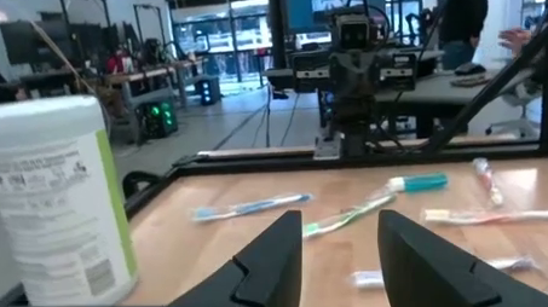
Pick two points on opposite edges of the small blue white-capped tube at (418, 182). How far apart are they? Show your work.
True size ≈ 9.5 cm
Opposite edges: (387, 186), (446, 180)
Size in pixels = sqrt((446 - 387)^2 + (186 - 180)^2) = 59 px
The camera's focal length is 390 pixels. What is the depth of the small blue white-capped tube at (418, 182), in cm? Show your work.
Depth = focal length * true size / size in pixels = 390 * 9.5 / 59 = 62.8 cm
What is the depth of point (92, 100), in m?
0.389
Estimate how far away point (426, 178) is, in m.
0.646
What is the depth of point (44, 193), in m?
0.350
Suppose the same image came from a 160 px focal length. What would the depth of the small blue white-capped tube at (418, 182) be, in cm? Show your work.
Depth = focal length * true size / size in pixels = 160 * 9.5 / 59 = 25.8 cm
